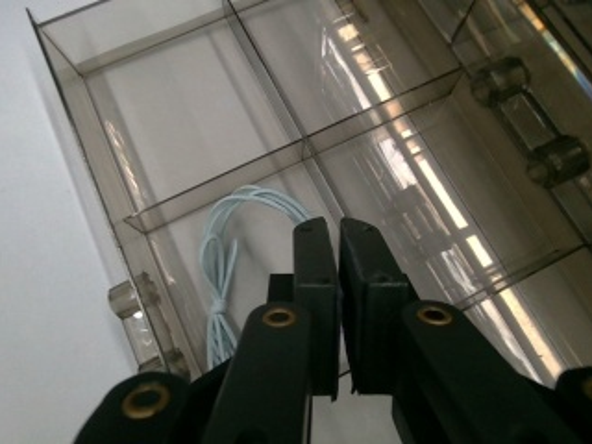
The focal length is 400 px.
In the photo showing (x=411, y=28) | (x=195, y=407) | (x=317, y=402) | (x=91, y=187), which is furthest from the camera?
(x=411, y=28)

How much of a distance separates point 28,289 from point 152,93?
0.085 meters

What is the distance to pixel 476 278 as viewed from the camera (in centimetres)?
14.4

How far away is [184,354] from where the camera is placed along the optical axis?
5.22 inches

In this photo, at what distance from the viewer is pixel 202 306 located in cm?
13.9

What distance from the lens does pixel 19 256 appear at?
0.142 meters

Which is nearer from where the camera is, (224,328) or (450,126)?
(224,328)

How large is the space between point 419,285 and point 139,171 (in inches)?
4.37

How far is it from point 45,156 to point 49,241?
1.32 inches

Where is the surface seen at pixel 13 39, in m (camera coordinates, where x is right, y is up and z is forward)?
(-0.116, 0.075, 0.165)

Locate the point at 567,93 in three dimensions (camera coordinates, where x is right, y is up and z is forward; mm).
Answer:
(64, 30, 93)

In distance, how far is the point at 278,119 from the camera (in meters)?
0.159

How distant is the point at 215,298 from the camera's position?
140mm

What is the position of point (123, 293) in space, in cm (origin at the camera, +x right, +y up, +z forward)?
(-5.7, -2.3, 13.2)

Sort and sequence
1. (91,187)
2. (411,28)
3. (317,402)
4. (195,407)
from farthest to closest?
(411,28) > (91,187) > (317,402) > (195,407)

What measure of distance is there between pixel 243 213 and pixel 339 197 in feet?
0.119

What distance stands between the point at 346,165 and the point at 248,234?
0.046 m

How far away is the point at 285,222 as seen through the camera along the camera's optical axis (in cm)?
14.8

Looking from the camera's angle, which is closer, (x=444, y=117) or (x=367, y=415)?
(x=367, y=415)

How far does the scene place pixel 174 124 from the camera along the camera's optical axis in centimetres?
15.7

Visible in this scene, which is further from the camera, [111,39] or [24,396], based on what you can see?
[111,39]

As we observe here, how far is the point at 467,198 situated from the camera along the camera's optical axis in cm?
15.2

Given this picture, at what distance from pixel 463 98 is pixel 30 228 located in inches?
6.73
